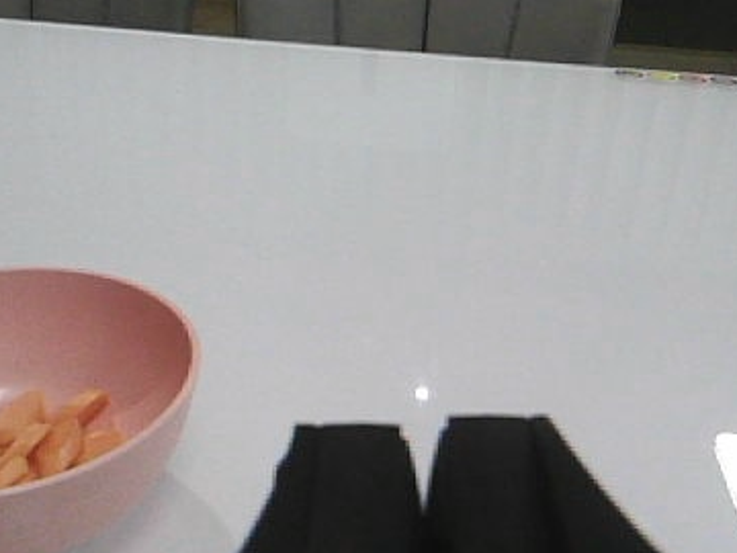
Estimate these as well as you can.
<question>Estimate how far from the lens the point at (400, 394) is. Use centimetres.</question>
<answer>I'd estimate 45.0 cm.</answer>
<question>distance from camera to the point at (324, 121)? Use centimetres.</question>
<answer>That's 74.8 cm.</answer>
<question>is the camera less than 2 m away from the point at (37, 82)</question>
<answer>Yes</answer>
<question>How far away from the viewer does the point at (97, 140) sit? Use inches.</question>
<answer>27.0 in from the camera.</answer>
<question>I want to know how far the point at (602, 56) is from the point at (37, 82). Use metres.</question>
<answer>Close to 0.711 m.</answer>
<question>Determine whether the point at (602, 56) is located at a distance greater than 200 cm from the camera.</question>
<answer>No</answer>
